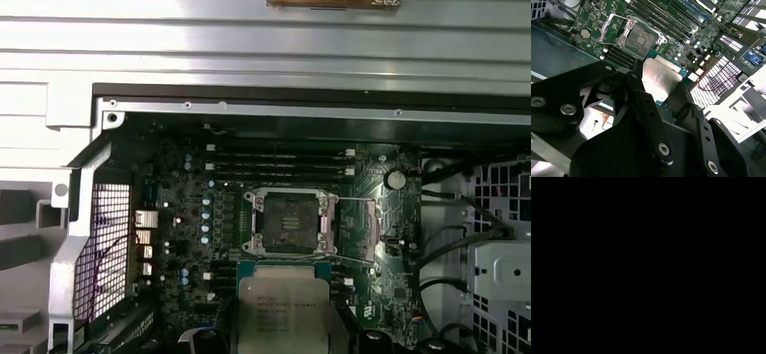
(1) I need to know: is the cpu at x=661, y=77 over 0.29 m from the camera? Answer yes or no.
Solution: no
(2) Is the surface at x=735, y=166 more distant from the camera than 0.05 m? Answer yes or no.
Solution: yes
(3) Please report the distance between the lens and the surface at x=710, y=85.
Solution: 0.303 m
(4) Measure how far the surface at x=711, y=81 and the cpu at x=661, y=77 are from each other.
Solution: 0.195 m
(5) How far away does the surface at x=757, y=129 sit from the point where this was shot?
Solution: 0.520 m
(6) what depth is the surface at x=728, y=65 at
Solution: 0.281 m
(7) Hey, which is nearer the camera, the surface at x=711, y=81 or the surface at x=742, y=37?
Solution: the surface at x=742, y=37
